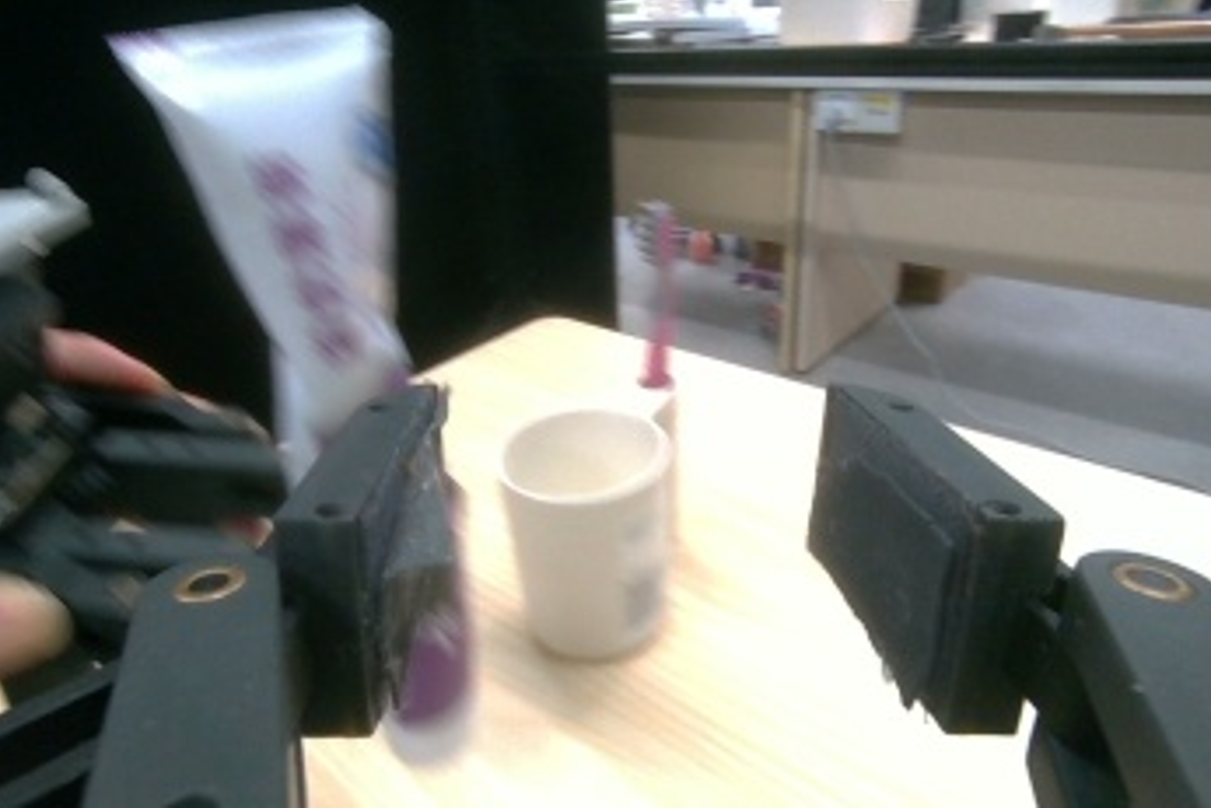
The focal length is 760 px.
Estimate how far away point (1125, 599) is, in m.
0.063
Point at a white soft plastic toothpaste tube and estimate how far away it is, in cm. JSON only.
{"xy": [260, 85], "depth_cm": 13.2}
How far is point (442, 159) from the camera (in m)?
1.233
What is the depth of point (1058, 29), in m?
1.386
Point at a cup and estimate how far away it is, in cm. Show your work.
Location: (586, 456)
Opposite edges: (586, 410), (586, 655)
Size in the image = 655 - 410 = 245 px
True size ~ 11.3 cm
Depth = focal length * true size / size in the image = 760 * 11.3 / 245 = 35.1 cm
